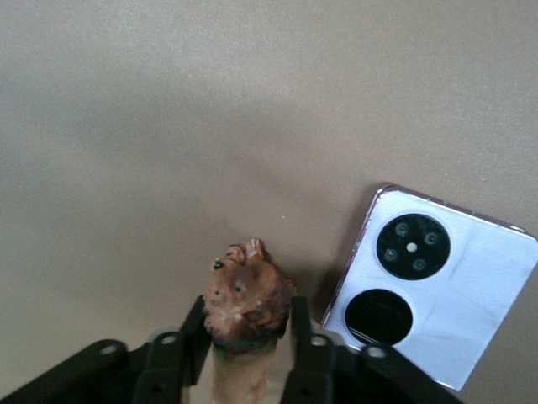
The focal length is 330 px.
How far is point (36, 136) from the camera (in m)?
0.195
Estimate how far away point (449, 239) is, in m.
0.142
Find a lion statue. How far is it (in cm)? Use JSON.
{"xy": [244, 298], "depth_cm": 11.7}
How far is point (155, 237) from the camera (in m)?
0.192
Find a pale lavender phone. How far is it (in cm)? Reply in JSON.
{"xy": [437, 291], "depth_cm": 14.8}
